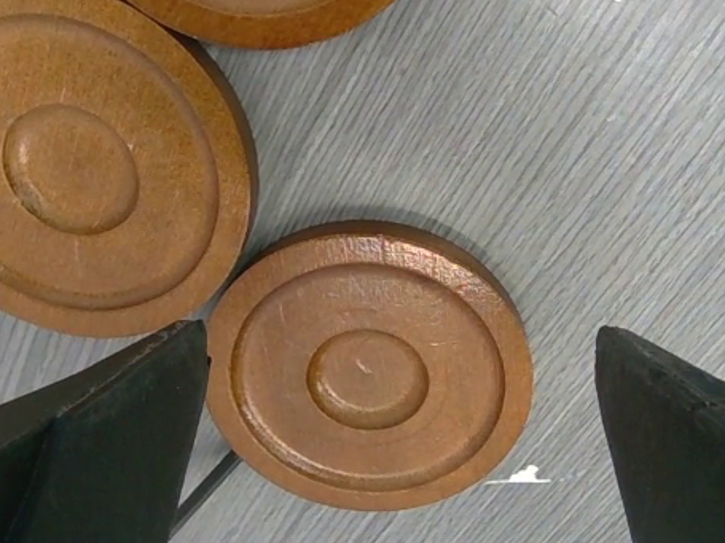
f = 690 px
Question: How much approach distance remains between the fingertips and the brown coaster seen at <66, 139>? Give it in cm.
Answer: Approx. 7.3 cm.

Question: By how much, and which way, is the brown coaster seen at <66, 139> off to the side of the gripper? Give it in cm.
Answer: Left by 9.9 cm.

